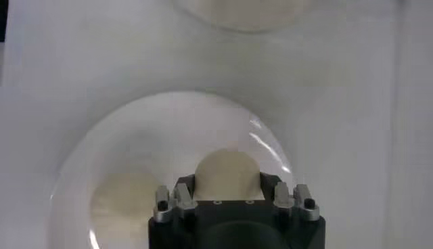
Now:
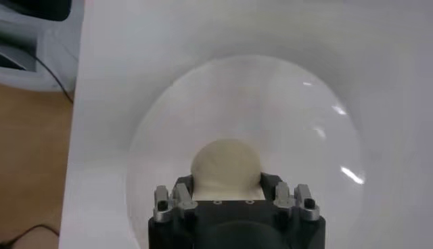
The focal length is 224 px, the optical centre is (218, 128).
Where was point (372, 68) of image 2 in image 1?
[306, 94]
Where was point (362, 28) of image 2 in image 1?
[294, 57]
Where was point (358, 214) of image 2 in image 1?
hidden
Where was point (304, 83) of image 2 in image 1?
[234, 114]
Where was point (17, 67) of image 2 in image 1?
out of view
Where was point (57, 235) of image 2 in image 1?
out of view
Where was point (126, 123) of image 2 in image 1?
[53, 163]
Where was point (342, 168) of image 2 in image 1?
hidden
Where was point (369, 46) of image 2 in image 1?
[302, 73]
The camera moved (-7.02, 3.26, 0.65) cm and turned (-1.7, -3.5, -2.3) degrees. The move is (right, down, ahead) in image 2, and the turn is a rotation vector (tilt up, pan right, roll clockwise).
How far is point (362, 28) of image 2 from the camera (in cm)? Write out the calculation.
In image 1: (294, 57)
Lens distortion: small
Without the rotation = (294, 57) rotated by (1.7, 3.5, 2.3) degrees = (313, 51)
Shift in x = 313 − 362 = -49 px
Pixels from centre = 313 − 218 = 95 px
Depth = (focal length × move right − pixels from centre × move ahead) ÷ shift = (224 × (-7.02) − 95 × 0.65) ÷ (-49) = (-1572.48 − 61.75) ÷ (-49) = -1634.23 ÷ (-49) = 33.4 cm
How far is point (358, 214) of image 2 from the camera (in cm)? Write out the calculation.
In image 1: hidden, so can't triangulate
Depth by eye ≈ 32.0 cm
